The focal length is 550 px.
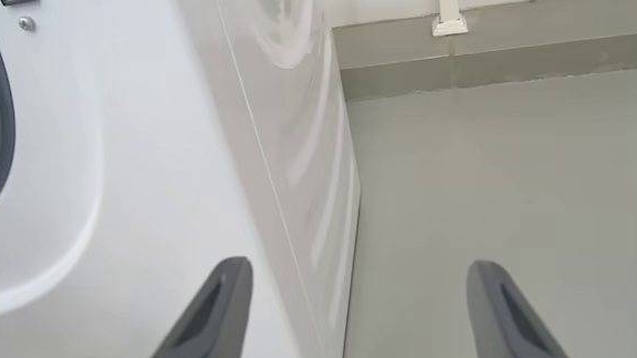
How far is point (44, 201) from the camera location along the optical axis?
1.302 feet

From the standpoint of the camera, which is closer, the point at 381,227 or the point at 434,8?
the point at 381,227

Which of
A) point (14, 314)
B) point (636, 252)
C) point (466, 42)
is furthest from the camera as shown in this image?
point (466, 42)

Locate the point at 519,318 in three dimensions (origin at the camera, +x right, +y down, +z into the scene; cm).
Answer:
(3.5, 2.4, 9.4)

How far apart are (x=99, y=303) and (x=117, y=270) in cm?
4.5

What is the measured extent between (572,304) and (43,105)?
1.814 feet

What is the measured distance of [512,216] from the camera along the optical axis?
0.740 metres

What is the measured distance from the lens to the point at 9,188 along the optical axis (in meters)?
0.398

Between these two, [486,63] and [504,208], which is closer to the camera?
[504,208]

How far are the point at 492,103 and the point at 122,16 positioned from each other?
0.828 metres

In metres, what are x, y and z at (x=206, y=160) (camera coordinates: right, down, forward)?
(-0.067, -0.011, 0.338)

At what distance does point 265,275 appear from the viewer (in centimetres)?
38.9

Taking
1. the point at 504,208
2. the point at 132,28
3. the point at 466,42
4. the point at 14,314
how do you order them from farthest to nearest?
the point at 466,42 → the point at 504,208 → the point at 14,314 → the point at 132,28

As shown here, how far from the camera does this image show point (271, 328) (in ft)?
1.390

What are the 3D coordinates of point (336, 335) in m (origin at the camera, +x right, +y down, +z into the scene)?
(0.021, 0.168, 0.585)

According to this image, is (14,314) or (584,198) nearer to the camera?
(14,314)

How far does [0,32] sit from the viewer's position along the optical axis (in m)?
0.325

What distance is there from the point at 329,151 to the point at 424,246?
21.0cm

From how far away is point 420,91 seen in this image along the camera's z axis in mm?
1075

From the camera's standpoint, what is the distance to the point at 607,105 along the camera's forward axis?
2.995 feet

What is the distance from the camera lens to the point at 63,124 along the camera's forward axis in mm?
355

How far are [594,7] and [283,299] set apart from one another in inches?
38.74

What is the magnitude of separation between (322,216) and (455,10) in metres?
0.696
